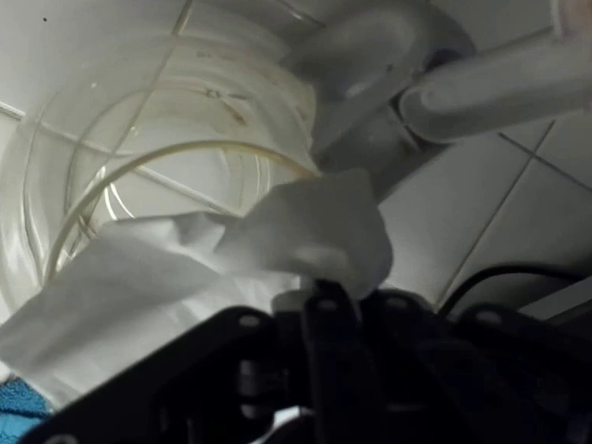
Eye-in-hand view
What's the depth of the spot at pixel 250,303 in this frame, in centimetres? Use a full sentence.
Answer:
Measured from the camera, the spot at pixel 250,303 is 15.7 cm away.
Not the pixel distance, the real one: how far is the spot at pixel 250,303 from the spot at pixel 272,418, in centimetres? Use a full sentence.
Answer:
The actual distance between the spot at pixel 250,303 and the spot at pixel 272,418 is close to 3.8 cm.
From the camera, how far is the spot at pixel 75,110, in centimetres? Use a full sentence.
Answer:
The spot at pixel 75,110 has a depth from the camera of 27.1 cm.
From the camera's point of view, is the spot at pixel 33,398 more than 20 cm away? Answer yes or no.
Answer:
yes
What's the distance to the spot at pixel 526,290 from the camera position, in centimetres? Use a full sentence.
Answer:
The distance from the camera to the spot at pixel 526,290 is 39.5 cm.
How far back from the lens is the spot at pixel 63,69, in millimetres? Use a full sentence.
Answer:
The depth of the spot at pixel 63,69 is 264 mm.
